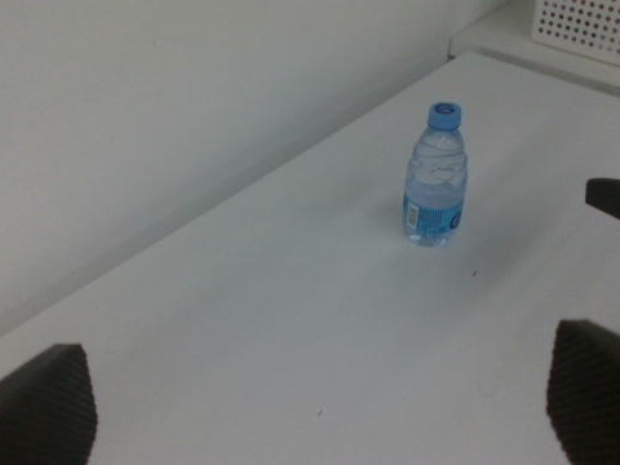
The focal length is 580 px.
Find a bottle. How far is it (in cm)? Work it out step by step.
Position in the image: (438, 165)
Endpoints: (426, 244), (448, 102)
Span in the image = √((448 - 426)² + (244 - 102)²) = 144 px
Real span ≈ 15.5 cm
Depth = focal length · real span / span in the image = 580 · 15.5 / 144 = 62.4 cm
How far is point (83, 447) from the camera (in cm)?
11.4
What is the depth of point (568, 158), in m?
0.747
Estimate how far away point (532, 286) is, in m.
0.598
